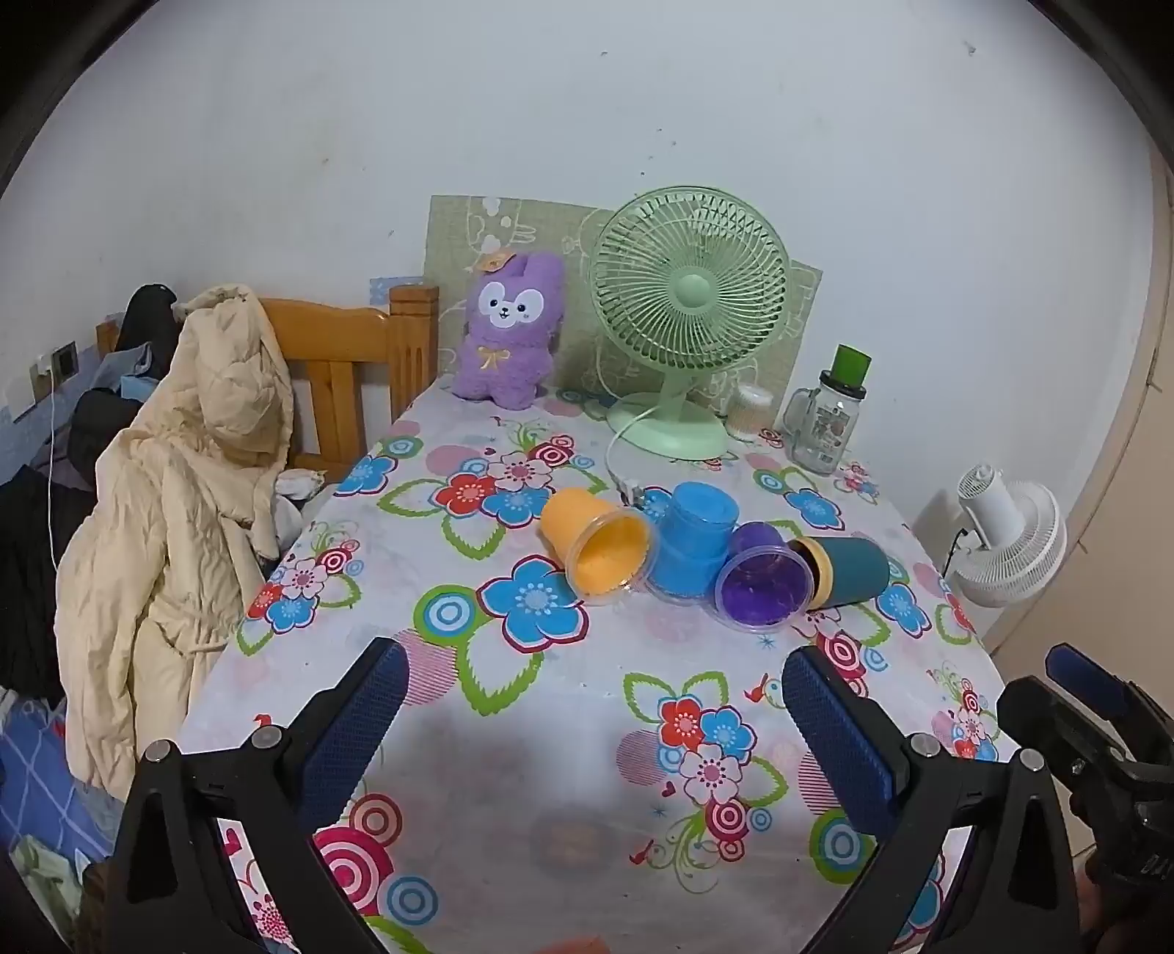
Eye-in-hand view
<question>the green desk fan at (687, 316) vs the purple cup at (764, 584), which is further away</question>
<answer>The green desk fan.</answer>
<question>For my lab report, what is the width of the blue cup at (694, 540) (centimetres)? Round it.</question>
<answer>About 6 cm.</answer>
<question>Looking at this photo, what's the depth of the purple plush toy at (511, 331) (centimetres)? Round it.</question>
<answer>About 55 cm.</answer>
